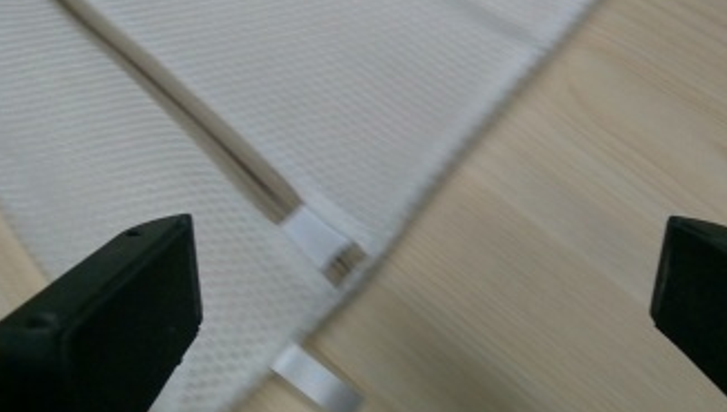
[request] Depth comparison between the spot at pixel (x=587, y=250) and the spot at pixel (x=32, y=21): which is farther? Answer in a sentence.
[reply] In this photo, of the spot at pixel (x=587, y=250) and the spot at pixel (x=32, y=21), the more distant one is the spot at pixel (x=32, y=21).
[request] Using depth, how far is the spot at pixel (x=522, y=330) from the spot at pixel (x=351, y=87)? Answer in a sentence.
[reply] Going straight from the spot at pixel (x=522, y=330) to the spot at pixel (x=351, y=87) covers 0.115 meters.
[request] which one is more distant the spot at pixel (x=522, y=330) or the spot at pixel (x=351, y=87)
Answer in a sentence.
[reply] Depth comparison of the spot at pixel (x=522, y=330) and the spot at pixel (x=351, y=87): the farther is the spot at pixel (x=351, y=87).
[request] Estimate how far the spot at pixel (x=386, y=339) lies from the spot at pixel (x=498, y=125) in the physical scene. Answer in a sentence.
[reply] The vector from the spot at pixel (x=498, y=125) to the spot at pixel (x=386, y=339) has a length of 0.093 meters.
